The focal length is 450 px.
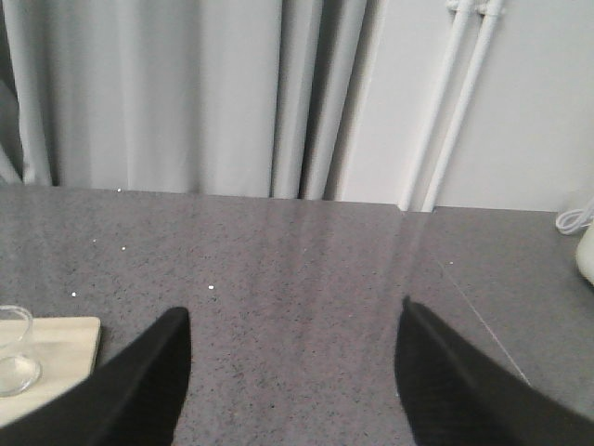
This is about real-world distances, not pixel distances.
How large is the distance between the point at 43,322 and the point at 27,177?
33.9 cm

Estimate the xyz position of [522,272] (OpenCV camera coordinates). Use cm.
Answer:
(34.6, 9.3, 71.5)

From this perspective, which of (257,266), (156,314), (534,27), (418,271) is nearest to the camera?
(156,314)

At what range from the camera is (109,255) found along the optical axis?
0.591 m

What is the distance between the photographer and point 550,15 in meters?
0.717

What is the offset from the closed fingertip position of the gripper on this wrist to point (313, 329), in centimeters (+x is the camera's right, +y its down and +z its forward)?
(1.5, 10.4, 41.5)

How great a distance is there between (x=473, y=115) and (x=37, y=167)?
2.319 ft

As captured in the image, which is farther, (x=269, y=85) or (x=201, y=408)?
(x=269, y=85)

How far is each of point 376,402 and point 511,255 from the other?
16.48 inches

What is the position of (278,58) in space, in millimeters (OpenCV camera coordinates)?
(-32, -231, 679)

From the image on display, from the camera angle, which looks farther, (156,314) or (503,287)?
(503,287)

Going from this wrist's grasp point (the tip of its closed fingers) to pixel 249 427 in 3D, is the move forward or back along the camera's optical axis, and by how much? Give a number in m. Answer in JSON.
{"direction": "forward", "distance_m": 0.295}

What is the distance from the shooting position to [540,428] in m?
0.064

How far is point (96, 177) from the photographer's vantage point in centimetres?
74.8

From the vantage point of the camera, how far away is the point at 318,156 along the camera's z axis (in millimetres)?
781

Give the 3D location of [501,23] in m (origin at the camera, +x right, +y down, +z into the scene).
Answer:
(0.311, -0.292, 0.708)

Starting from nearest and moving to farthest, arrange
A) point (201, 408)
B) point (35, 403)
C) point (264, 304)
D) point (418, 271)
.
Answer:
point (35, 403), point (201, 408), point (264, 304), point (418, 271)

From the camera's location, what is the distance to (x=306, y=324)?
1.767 feet

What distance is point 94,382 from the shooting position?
0.257 ft

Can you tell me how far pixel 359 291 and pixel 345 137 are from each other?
0.299m

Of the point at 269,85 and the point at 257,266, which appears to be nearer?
the point at 257,266

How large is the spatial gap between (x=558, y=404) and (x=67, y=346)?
0.458 m

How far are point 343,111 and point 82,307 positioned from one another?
516mm

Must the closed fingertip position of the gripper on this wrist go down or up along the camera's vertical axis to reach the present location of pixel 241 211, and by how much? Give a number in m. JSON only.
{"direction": "up", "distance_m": 0.034}

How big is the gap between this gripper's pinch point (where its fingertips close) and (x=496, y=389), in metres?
0.052

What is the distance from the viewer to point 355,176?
2.639 feet

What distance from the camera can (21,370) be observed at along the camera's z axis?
1.319 feet
